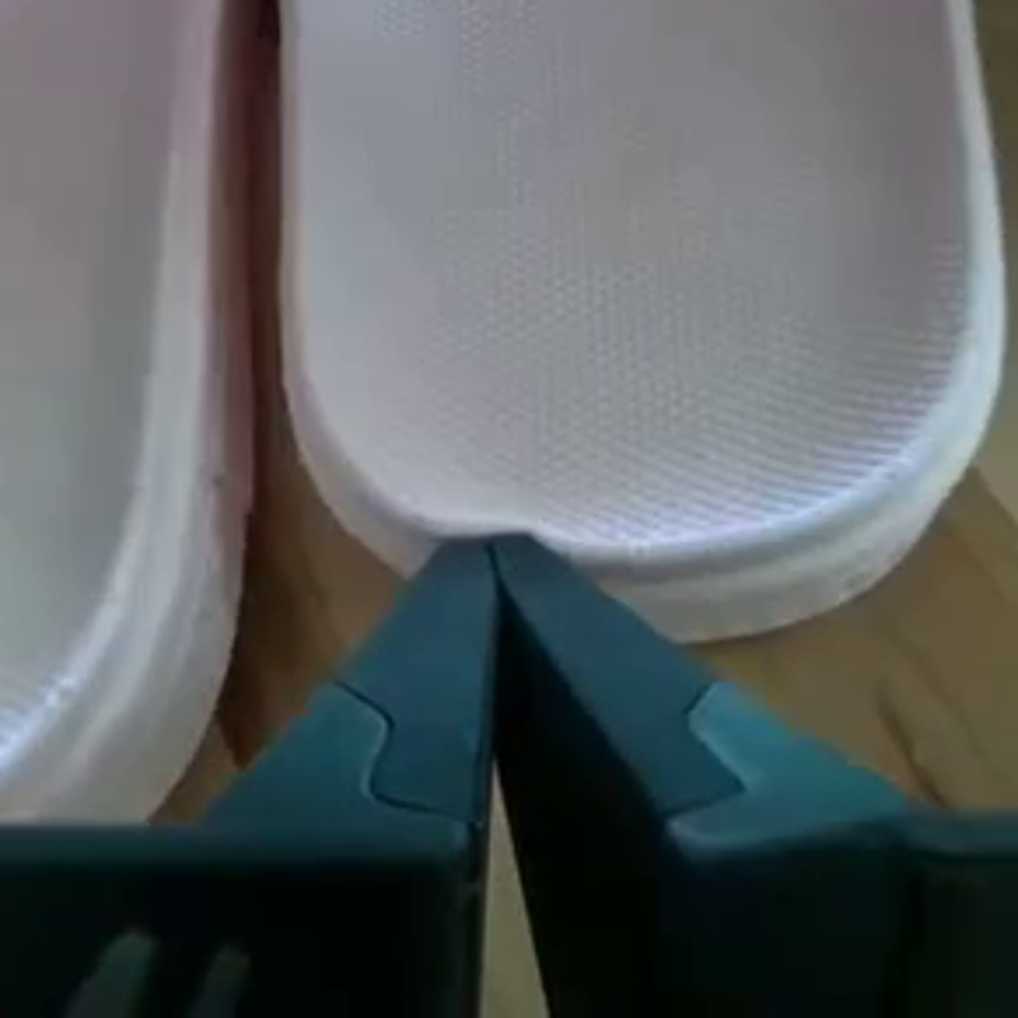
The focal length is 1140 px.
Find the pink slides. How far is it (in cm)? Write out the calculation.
Position in the image: (620, 180)
Edge pixels: (289, 206), (995, 185)
Apparent span = sqrt((995 - 289)^2 + (206 - 185)^2) = 706 px
True span: about 7.0 cm
Depth = focal length * true span / apparent span = 1140 * 7.0 / 706 = 11.3 cm
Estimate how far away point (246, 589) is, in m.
0.136
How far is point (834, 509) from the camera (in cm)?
10.0
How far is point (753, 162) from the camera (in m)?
0.113
